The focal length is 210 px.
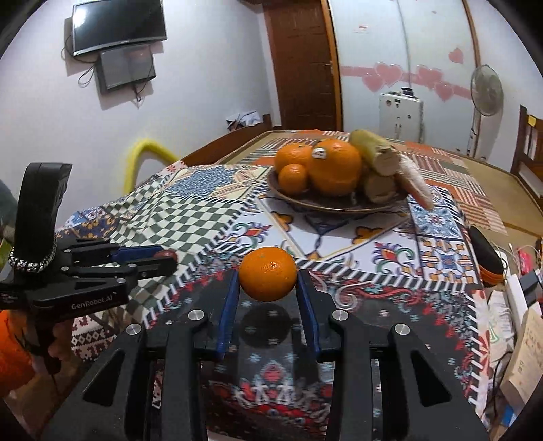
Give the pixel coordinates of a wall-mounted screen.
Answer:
(118, 24)

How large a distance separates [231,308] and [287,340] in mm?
58

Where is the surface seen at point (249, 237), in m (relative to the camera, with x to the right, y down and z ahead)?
(-0.017, 0.013, 0.217)

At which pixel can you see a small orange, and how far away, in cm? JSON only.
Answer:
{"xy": [267, 274], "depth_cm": 10.7}

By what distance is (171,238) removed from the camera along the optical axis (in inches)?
9.33

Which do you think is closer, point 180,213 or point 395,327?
point 395,327

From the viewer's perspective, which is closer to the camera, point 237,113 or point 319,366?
point 319,366

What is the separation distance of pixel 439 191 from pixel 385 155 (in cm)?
17.1

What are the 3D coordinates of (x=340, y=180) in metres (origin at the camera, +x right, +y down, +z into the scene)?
(0.079, -0.047, 0.206)

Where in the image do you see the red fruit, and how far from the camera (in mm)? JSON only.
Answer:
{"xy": [169, 254], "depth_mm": 189}

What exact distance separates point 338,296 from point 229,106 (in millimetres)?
2161

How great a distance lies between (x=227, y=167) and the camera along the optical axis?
1.348ft

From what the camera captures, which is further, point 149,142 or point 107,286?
point 149,142

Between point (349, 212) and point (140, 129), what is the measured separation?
56.44 inches

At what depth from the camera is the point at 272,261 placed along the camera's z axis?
11.1 centimetres

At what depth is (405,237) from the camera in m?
0.181

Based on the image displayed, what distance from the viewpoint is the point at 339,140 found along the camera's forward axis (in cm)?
20.9

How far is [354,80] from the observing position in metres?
1.509

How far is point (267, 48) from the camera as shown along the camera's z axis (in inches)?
81.25

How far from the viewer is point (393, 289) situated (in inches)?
5.47
